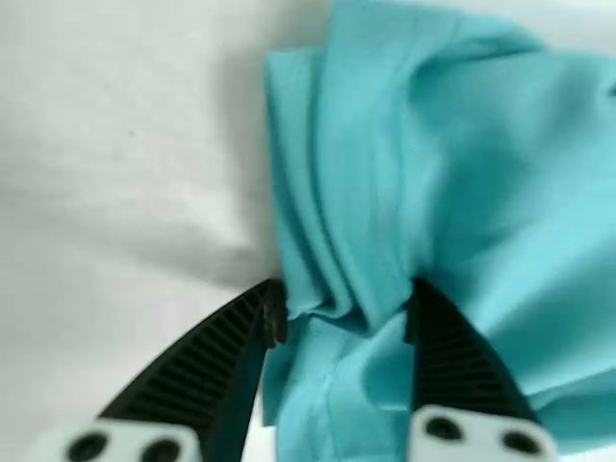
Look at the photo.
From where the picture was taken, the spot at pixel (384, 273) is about 129 mm away.
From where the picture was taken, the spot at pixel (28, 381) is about 156 mm away.
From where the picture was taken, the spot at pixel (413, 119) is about 114 mm away.
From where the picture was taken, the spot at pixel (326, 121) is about 107 mm away.
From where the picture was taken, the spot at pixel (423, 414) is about 77 mm away.
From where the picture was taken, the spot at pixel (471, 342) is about 99 mm away.
